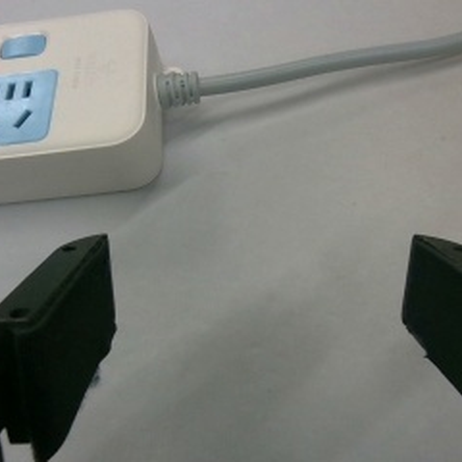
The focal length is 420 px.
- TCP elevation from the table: 1.3 inches
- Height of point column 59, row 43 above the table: 1.2 inches
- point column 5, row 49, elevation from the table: 1.2 inches
